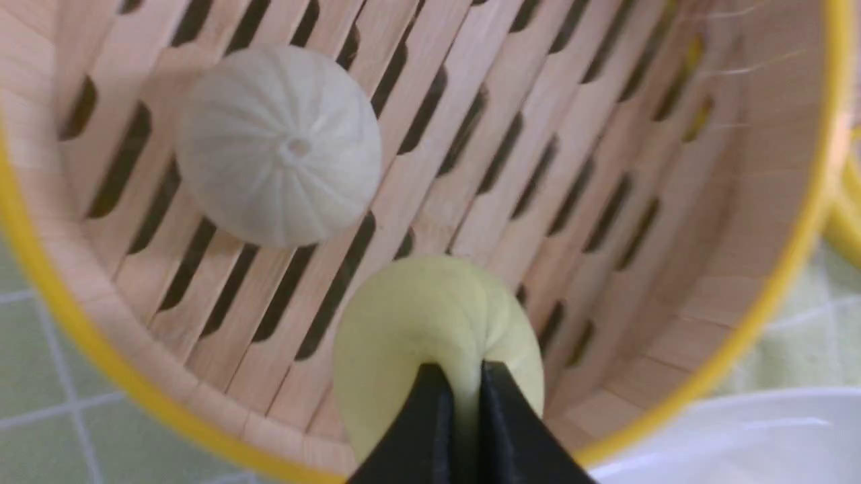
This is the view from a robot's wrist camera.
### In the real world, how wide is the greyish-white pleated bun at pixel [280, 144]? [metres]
0.051 metres, roughly.

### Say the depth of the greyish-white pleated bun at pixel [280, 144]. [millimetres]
Looks like 146 millimetres.

